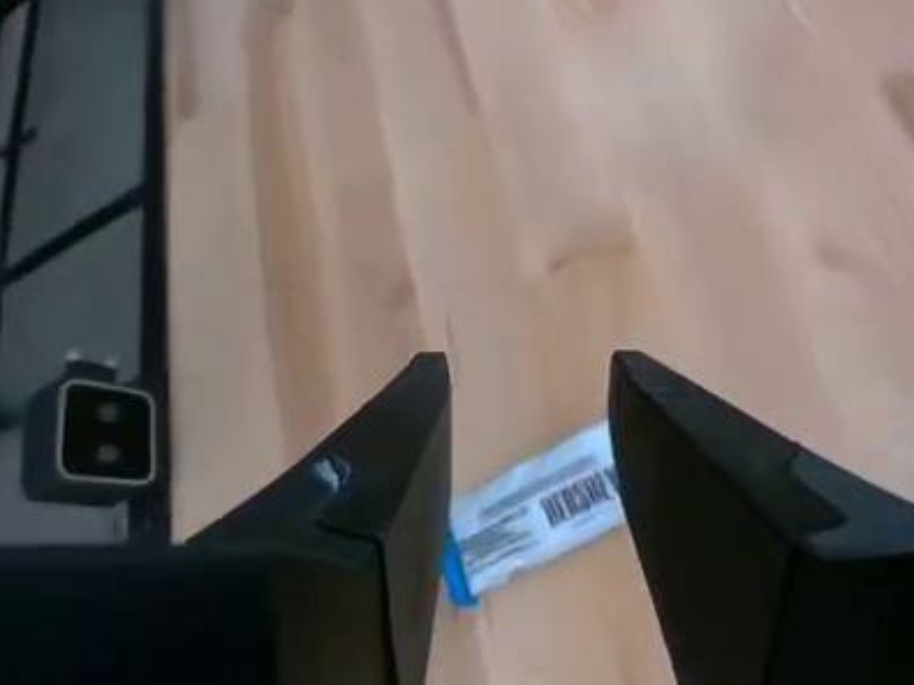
In the gripper's forward direction, the gap from the tips to the flat blue-and-white wrapped candy bar measures 3.7 inches.
In the wrist view, the vertical jog that puts the tool tip in line with the flat blue-and-white wrapped candy bar is 3.7 inches down.
